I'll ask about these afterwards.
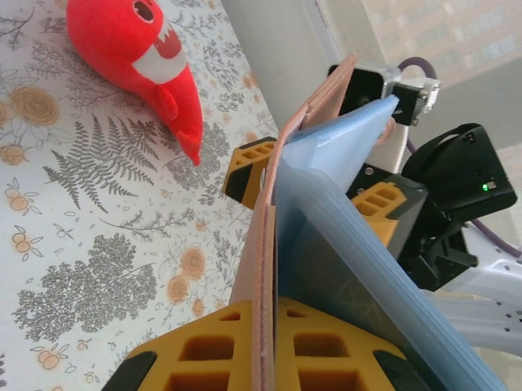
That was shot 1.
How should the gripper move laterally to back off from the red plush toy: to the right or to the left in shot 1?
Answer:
right
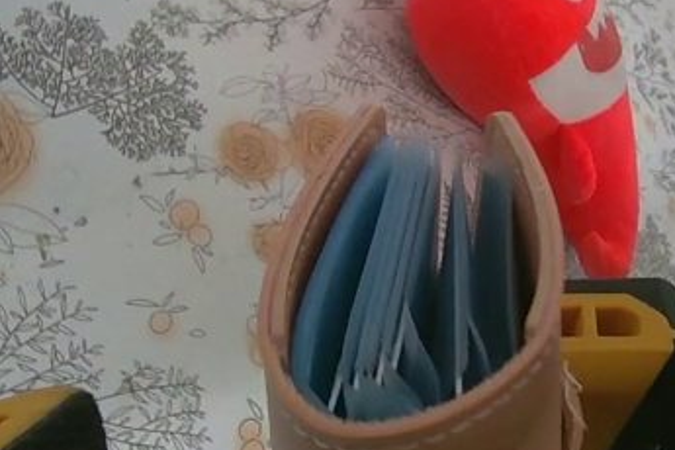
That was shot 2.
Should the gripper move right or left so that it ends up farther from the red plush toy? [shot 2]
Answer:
left
